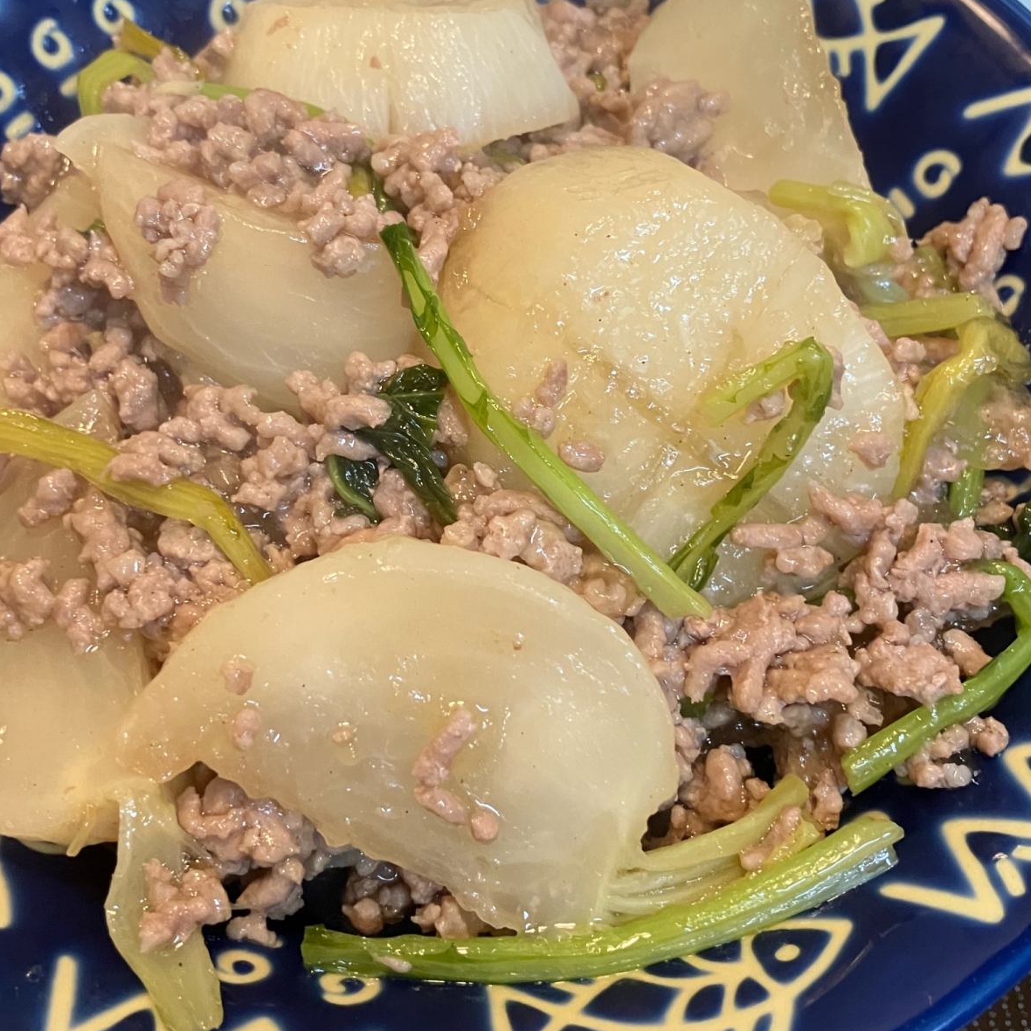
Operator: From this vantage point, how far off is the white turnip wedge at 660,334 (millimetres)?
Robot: 201
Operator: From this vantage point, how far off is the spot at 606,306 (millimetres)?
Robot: 200
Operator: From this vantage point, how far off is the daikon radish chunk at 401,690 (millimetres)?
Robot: 180
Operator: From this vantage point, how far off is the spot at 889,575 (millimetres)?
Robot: 204
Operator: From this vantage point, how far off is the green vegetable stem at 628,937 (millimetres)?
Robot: 182
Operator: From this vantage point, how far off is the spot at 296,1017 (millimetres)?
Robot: 178
